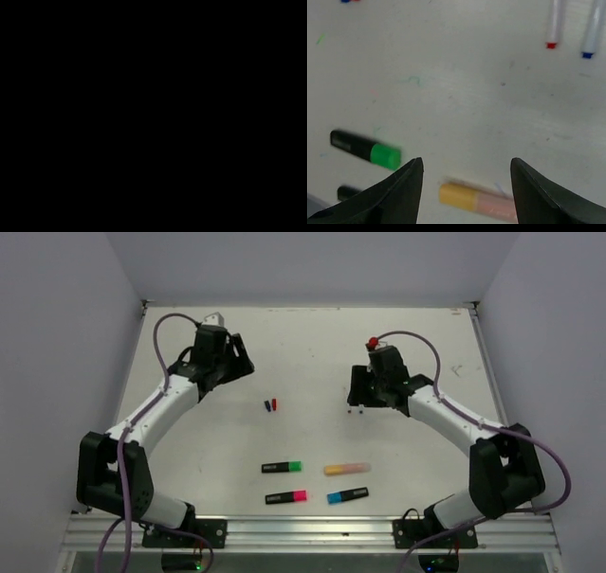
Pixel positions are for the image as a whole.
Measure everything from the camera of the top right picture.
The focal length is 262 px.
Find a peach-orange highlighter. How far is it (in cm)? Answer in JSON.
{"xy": [477, 199], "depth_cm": 27.6}
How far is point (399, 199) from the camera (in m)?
0.097
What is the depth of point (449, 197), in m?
0.284
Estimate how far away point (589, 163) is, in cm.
23.5
